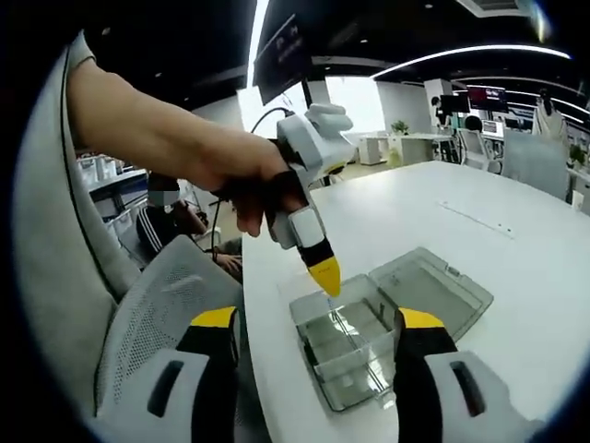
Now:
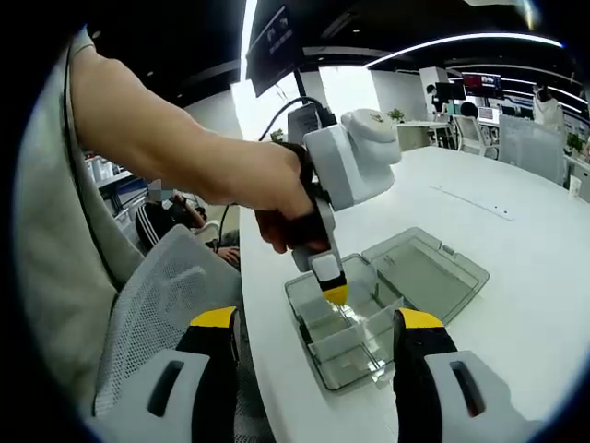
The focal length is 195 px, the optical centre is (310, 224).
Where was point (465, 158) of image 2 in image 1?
[468, 172]
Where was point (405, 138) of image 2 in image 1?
[409, 152]
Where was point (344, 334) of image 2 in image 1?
[349, 356]
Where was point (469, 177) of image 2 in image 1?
[474, 194]
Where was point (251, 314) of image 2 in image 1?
[253, 329]
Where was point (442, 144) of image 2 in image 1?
[446, 157]
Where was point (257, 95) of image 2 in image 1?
[264, 103]
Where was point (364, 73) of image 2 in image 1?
[370, 84]
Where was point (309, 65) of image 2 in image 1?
[316, 75]
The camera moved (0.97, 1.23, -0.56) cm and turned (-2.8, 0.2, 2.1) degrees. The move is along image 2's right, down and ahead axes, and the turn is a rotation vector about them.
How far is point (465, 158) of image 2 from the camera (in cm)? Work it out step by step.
In image 1: (468, 172)
Lens distortion: too large to triangulate
Estimated depth ≈ 71.1 cm
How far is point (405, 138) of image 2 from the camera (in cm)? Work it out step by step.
In image 1: (409, 152)
Lens distortion: too large to triangulate
Estimated depth ≈ 338.5 cm
